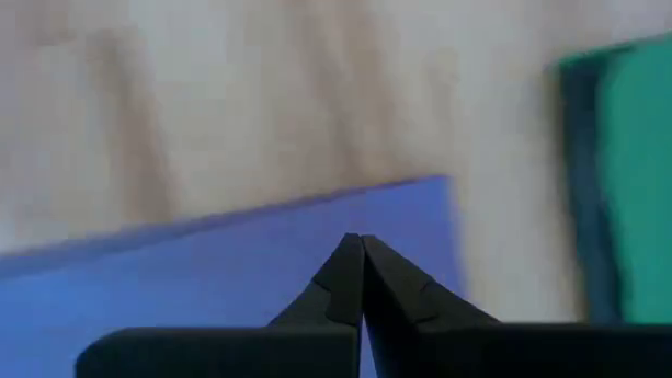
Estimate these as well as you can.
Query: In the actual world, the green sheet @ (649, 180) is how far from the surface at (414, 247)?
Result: 11.5 centimeters
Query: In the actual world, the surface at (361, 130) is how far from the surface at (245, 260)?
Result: 8.3 centimeters
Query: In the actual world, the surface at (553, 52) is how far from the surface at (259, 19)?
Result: 13.7 centimeters
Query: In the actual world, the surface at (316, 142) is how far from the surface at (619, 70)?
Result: 14.5 centimeters
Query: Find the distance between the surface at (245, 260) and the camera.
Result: 17.0 centimeters
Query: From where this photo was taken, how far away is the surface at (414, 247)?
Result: 17.1 centimeters
